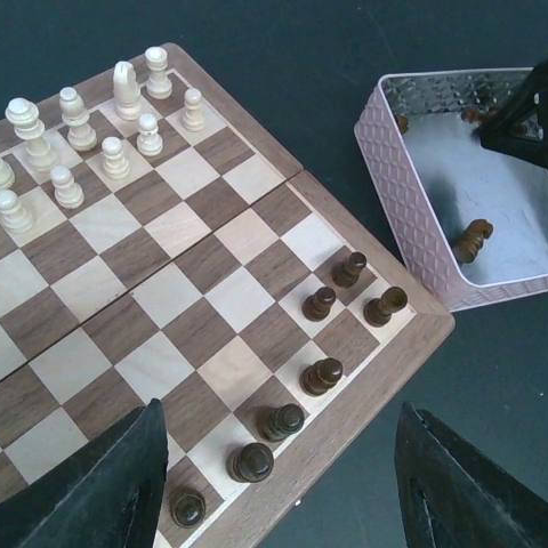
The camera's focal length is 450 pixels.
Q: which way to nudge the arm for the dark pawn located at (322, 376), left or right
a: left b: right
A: b
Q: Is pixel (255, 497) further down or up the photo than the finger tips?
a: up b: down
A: b
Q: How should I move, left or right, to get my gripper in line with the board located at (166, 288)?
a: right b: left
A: b
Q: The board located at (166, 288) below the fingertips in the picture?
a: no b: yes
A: a
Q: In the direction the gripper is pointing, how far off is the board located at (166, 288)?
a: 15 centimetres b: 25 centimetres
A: a
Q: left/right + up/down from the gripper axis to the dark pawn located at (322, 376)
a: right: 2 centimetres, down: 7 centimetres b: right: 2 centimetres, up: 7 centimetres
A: a
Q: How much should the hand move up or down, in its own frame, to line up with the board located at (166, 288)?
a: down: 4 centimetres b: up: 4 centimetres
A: a
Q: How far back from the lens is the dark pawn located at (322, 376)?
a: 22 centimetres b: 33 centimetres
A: a
